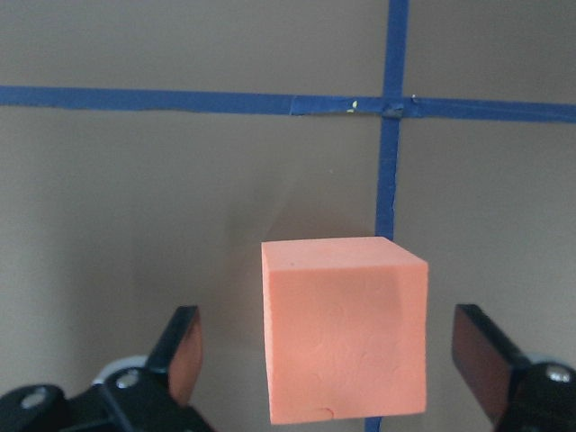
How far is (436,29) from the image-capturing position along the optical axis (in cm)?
20.7

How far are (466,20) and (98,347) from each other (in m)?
0.246

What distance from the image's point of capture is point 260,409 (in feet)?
0.733

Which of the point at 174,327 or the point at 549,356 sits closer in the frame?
the point at 174,327

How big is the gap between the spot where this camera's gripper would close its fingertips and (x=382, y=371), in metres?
0.030

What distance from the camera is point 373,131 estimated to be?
210 mm

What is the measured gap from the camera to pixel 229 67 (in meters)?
0.200

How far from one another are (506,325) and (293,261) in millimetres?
139

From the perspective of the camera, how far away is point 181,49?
19.7 centimetres

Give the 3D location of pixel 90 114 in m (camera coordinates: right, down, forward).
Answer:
(-0.096, -0.047, 0.197)

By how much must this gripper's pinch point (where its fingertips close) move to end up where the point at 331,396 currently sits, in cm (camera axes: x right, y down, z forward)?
(0.2, 3.1, 0.1)

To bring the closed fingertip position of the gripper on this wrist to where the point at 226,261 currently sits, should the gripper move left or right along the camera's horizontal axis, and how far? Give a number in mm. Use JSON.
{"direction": "left", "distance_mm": 46}

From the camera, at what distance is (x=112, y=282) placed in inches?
8.19

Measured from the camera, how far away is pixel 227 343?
8.55 inches

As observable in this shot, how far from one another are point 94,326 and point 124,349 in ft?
0.062

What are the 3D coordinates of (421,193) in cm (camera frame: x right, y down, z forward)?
(6.5, -1.1, 21.6)

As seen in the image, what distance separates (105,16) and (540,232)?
0.243 m

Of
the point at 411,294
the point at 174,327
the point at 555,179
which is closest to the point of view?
the point at 174,327

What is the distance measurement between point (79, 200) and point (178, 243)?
0.051m

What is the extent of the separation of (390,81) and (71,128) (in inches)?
6.06

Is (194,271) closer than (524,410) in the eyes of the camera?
No

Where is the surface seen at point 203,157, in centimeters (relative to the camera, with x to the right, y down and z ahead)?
(-4.4, -2.8, 20.4)

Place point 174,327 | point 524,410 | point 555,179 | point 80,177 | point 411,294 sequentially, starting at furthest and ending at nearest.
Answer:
point 555,179
point 80,177
point 411,294
point 174,327
point 524,410

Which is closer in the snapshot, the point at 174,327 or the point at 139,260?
the point at 174,327

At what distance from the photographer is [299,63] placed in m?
0.203

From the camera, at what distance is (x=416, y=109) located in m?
0.210

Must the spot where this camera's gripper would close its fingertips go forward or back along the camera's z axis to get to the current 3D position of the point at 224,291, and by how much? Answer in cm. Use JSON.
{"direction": "forward", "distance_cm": 5.4}
